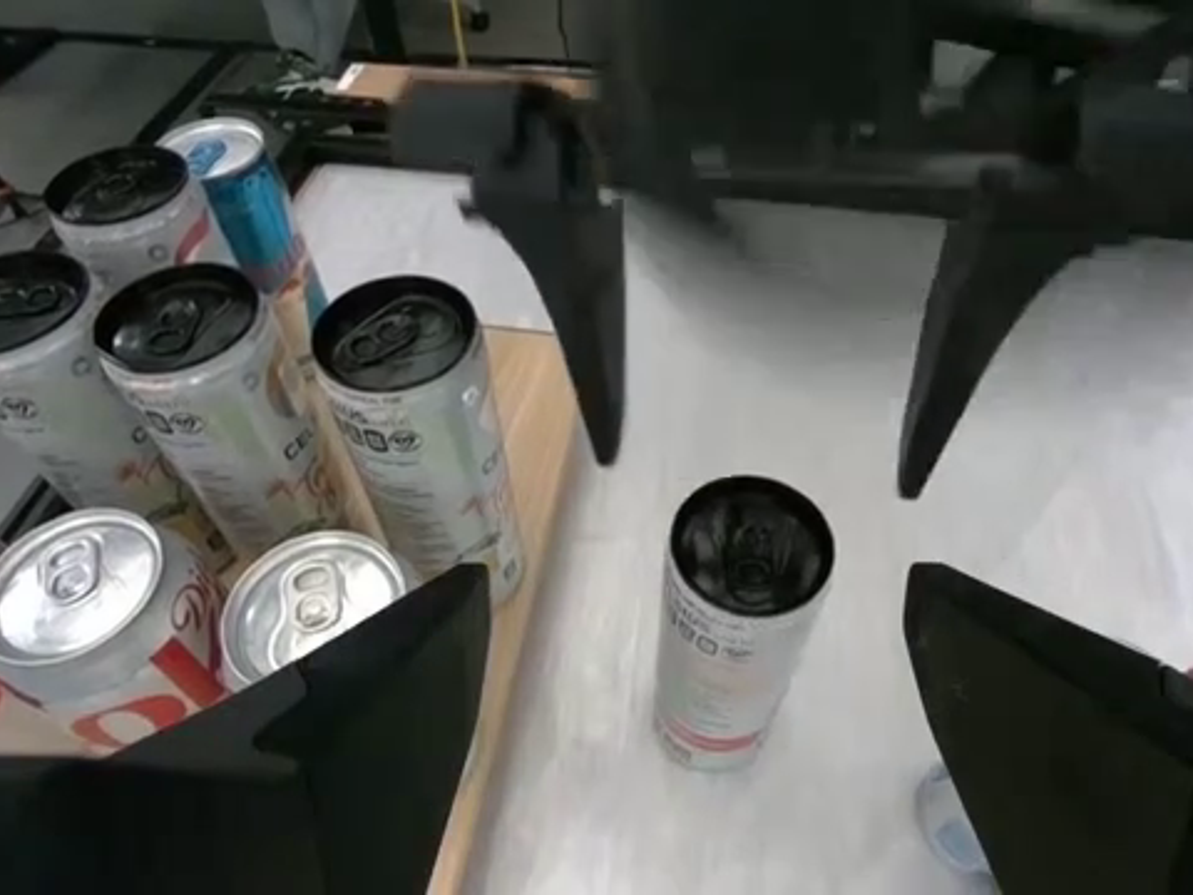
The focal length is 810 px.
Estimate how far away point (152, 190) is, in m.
0.31
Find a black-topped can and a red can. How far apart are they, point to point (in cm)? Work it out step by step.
Black-topped can: pixel (751, 535), depth ≈ 26.1 cm
Red can: pixel (100, 600), depth ≈ 24.0 cm
Difference in the image plane ≈ 19.9 cm
Depth difference = 26.1 - 24.0 = 2.1 cm
Distance = √(difference in the image plane² + depth difference²) = √(19.9² + 2.1²) = 20.0 cm
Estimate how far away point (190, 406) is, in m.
0.26
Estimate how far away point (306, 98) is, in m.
0.72
